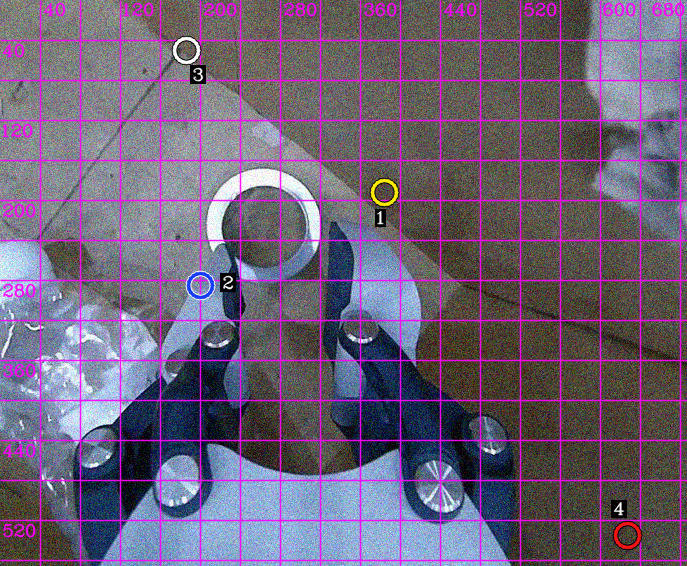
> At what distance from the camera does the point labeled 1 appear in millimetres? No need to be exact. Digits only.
147
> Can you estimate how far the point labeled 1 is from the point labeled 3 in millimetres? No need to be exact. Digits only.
106
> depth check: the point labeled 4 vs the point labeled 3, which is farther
point labeled 3
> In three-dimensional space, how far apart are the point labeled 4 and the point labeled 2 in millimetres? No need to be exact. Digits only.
126
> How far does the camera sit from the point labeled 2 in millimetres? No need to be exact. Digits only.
102
